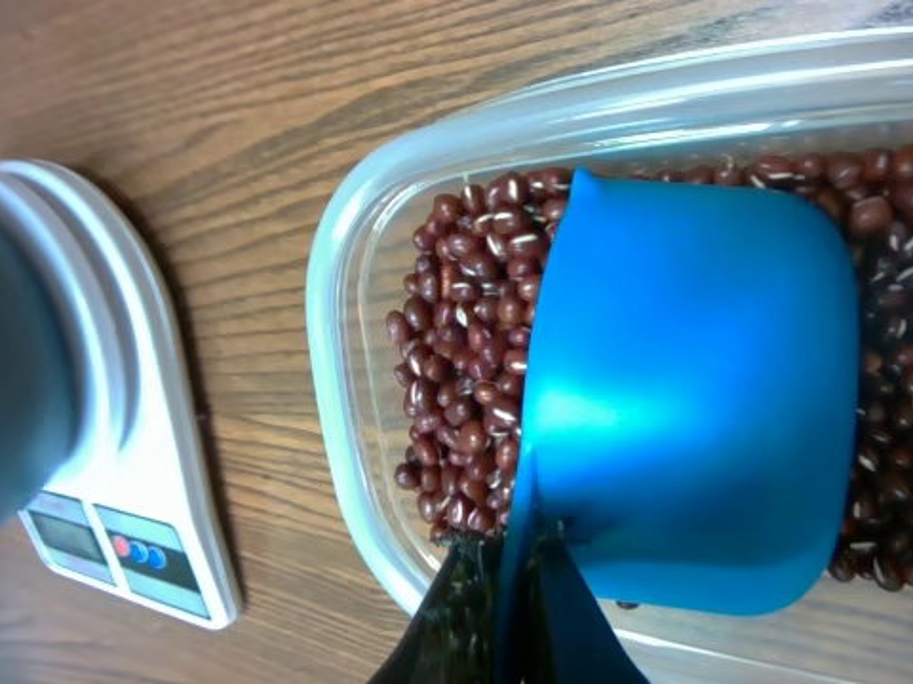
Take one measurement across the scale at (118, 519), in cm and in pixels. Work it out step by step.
Physical span ~ 21.8 cm
Edges: (37, 163), (142, 605)
Span in the image = sqrt((142 - 37)**2 + (605 - 163)**2) = 454 px
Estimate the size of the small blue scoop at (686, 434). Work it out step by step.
Physical span ~ 7.1 cm
Edges: (664, 604), (718, 188)
Span in the image = sqrt((718 - 664)**2 + (604 - 188)**2) = 419 px
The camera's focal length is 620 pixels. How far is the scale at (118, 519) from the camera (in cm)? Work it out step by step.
Distance from the camera = focal length * physical span / span in the image = 620 * 21.8 / 454 = 29.8 cm
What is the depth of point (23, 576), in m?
0.406
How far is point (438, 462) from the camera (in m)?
0.138
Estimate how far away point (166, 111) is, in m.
0.244
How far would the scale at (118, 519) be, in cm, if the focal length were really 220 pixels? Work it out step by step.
Distance from the camera = focal length * physical span / span in the image = 220 * 21.8 / 454 = 10.6 cm
